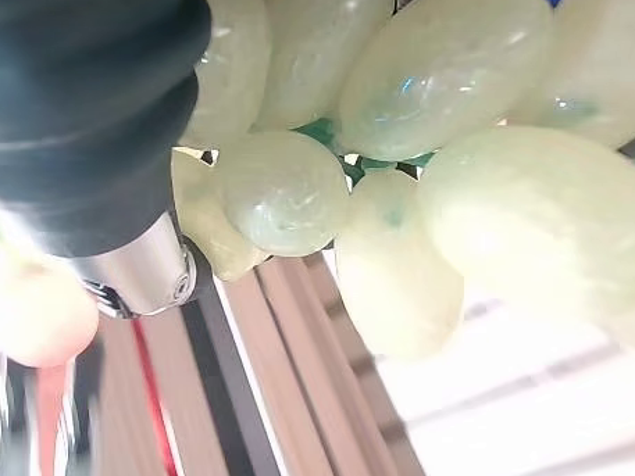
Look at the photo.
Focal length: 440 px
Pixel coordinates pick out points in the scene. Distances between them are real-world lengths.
Q: How much is the distance from the spot at pixel [500, 128] to the spot at pixel [468, 64]? Tell me briefly.
A: Approximately 12 millimeters.
Q: Relative to the camera, is the spot at pixel [202, 113] nearer than the spot at pixel [537, 401]? Return a boolean.
A: true
Q: Work out which of the spot at pixel [274, 251] and the spot at pixel [468, 64] is closer to the camera. Tell me briefly.
A: That's the spot at pixel [468, 64].
Q: What's the depth of the spot at pixel [500, 128] in this frame? Tell me briefly.
A: About 78 millimeters.
Q: Work out how far the spot at pixel [202, 113] is from the spot at pixel [500, 82]. Tell me briefly.
A: It comes to 52 millimeters.
Q: Depth estimate for the spot at pixel [500, 82], please. Tell me briefly.
A: That's 75 millimeters.
Q: Say the depth of the spot at pixel [603, 52]. Tell me briefly.
A: Its depth is about 77 millimeters.
